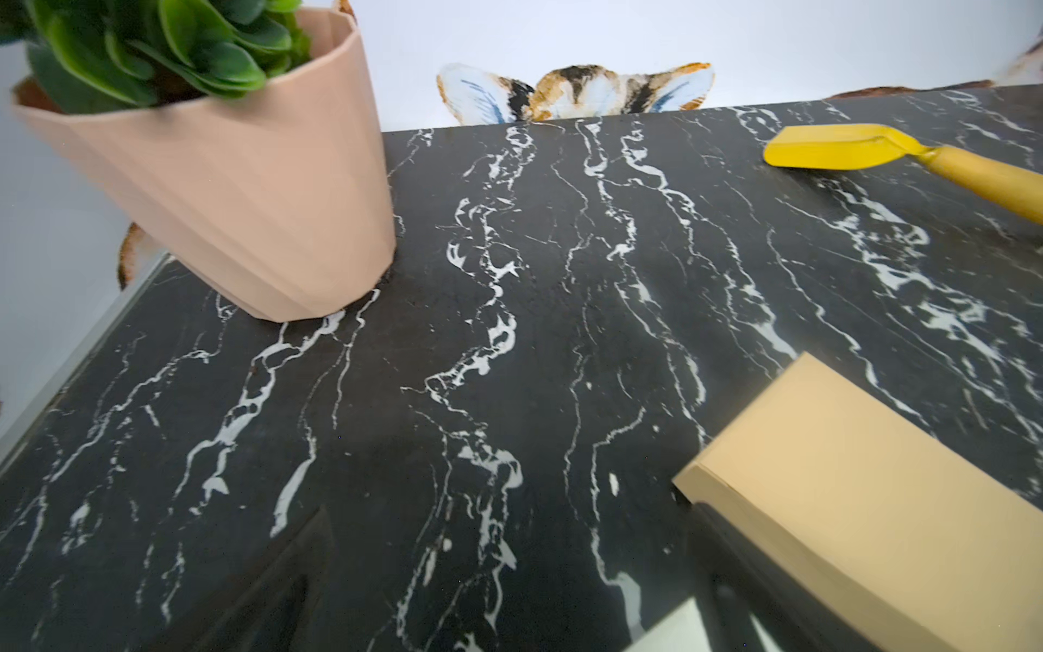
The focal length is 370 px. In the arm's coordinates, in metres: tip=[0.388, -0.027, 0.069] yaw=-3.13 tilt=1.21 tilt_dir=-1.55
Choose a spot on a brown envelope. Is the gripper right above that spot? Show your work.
Brown envelope: pixel (846, 508)
Spot straight below the gripper: (516, 571)
Error right in the picture ≈ 0.133 m
Error up in the picture ≈ 0.017 m
Picture right, in the arm's axes = (cos(yaw), sin(yaw)) = (cos(-3.13), sin(-3.13)) = (-1.000, -0.012)
Picture up, in the arm's axes = (-sin(yaw), cos(yaw)) = (0.012, -1.000)
Move = error right * picture right + error up * picture up = 0.133 * (-1.000, -0.012) + 0.017 * (0.012, -1.000) = (-0.133, -0.019) m
Goal = tip + move = (0.388, -0.027) + (-0.133, -0.019) = (0.255, -0.046) m
Length of the move = sqrt((-0.133)^2 + (-0.019)^2) = 0.134 m
Lined up (within 0.02 m)? 0.134 >= 0.02, so no
